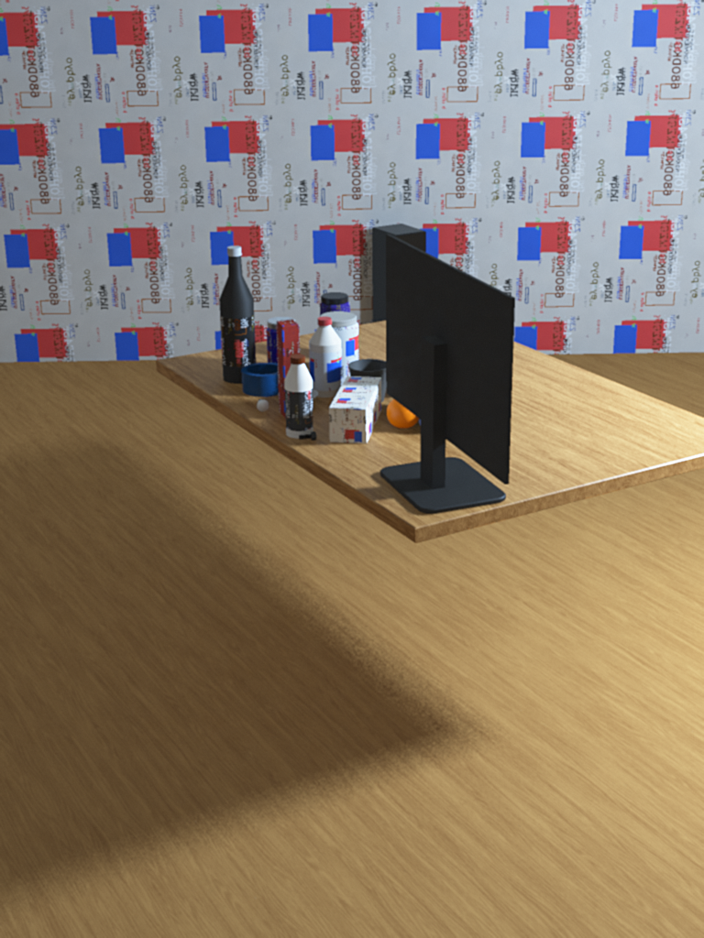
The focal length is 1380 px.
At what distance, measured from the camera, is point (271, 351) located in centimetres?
315.0

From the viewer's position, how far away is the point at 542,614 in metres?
3.43

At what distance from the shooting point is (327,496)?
413.8 centimetres

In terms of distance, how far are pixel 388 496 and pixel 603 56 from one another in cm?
310.9

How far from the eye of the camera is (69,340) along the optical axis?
17.753 feet

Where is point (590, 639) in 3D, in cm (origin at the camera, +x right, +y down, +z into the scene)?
(57.2, 40.9, 330.5)

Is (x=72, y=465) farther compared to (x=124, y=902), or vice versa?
(x=72, y=465)

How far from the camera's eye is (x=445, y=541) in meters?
3.83

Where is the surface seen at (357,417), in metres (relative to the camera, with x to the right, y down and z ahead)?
(0.010, -0.102, 2.710)

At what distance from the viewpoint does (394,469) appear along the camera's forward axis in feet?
8.44

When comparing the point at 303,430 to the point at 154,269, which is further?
the point at 154,269

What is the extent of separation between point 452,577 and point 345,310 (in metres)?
0.82

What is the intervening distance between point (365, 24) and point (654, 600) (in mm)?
2551

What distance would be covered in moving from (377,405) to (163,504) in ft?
4.64

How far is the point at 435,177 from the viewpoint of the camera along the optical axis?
5.19 meters

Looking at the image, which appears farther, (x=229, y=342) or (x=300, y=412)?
(x=229, y=342)

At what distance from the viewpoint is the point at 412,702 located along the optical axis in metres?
3.05

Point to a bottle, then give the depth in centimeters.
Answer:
[236, 321], 303.6 centimeters
